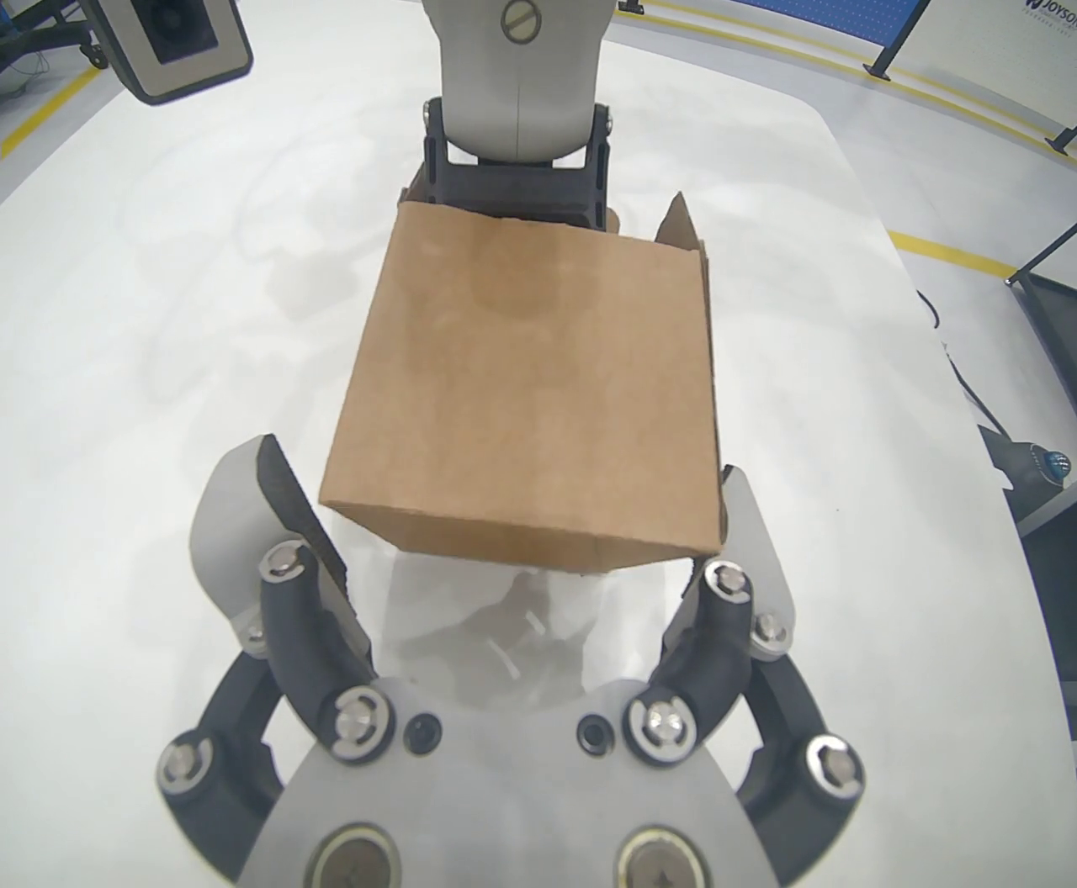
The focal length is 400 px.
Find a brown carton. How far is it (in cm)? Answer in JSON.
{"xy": [528, 411], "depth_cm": 8.9}
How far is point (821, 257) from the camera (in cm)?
27.3
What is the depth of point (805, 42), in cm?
218.2
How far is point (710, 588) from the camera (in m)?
0.080
